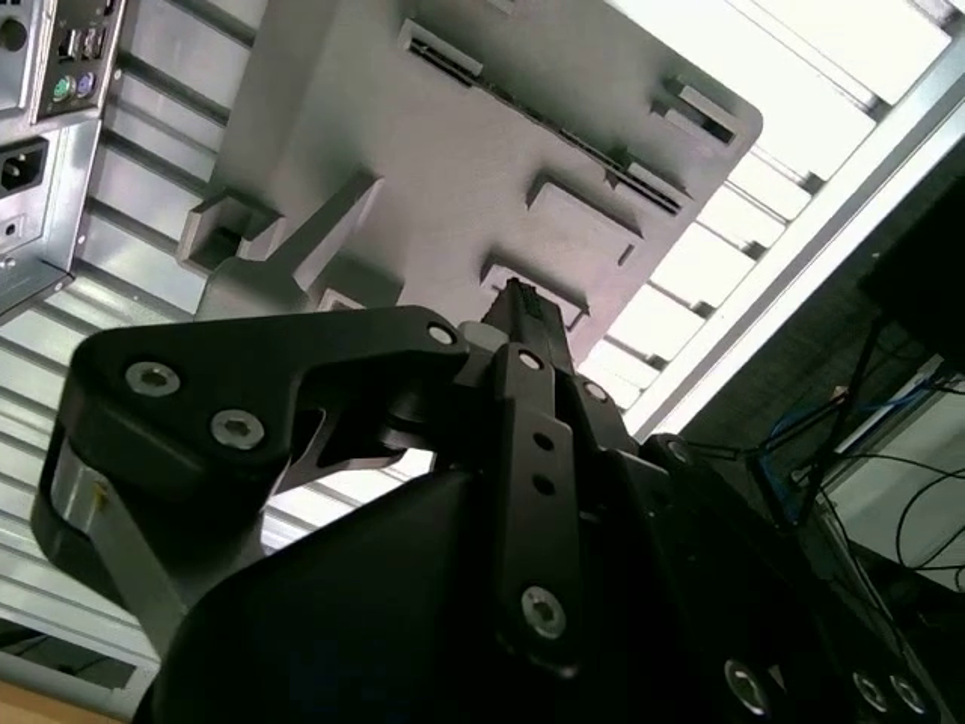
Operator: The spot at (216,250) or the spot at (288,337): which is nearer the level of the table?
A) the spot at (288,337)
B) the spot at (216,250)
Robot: B)
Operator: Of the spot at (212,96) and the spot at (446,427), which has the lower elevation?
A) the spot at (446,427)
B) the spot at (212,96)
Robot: B)
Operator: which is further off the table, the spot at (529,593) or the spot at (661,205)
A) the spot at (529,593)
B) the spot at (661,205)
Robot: A)
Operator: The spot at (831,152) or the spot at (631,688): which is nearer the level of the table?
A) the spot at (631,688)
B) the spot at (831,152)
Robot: B)
